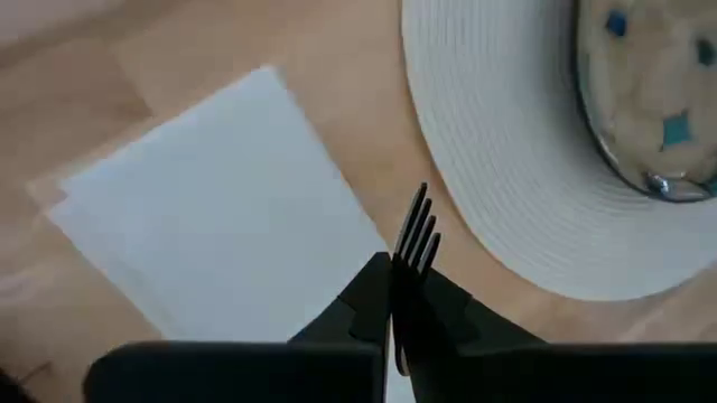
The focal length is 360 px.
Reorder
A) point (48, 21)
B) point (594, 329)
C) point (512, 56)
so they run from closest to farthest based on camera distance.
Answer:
point (48, 21) < point (512, 56) < point (594, 329)

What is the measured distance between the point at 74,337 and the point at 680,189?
37.6 cm

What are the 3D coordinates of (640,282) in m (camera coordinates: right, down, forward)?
(0.218, 0.061, 0.281)

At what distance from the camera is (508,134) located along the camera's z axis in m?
0.23

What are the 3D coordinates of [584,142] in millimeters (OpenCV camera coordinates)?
(153, -43, 247)

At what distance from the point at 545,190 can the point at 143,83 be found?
9.55 inches

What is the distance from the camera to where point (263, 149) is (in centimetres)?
19.0

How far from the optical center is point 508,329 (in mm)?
61

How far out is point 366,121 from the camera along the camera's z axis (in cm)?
20.4

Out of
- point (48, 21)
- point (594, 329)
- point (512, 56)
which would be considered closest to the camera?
point (48, 21)

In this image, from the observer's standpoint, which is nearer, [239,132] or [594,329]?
[239,132]

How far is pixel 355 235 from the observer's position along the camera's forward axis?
0.21 meters

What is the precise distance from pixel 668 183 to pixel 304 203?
24.6 centimetres

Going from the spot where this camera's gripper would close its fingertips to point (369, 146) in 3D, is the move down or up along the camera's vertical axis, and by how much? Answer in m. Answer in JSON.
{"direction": "up", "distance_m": 0.052}

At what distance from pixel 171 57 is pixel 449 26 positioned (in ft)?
0.49

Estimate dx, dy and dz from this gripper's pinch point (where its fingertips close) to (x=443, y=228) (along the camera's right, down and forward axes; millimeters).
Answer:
(41, -4, 117)

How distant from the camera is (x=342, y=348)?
35 mm

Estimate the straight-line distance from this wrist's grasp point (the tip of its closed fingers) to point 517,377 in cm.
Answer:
7.1

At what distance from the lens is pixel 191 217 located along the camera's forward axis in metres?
0.18

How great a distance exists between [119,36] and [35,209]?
0.291ft

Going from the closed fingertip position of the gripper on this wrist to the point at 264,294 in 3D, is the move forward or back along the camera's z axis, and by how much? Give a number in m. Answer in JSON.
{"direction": "forward", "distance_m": 0.090}

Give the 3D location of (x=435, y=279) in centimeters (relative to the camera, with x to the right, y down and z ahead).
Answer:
(1.7, 1.7, 8.2)

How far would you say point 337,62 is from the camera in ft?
0.64

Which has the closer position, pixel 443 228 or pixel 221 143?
pixel 221 143

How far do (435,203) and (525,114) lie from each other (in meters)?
0.08

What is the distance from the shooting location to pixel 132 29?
6.58 inches
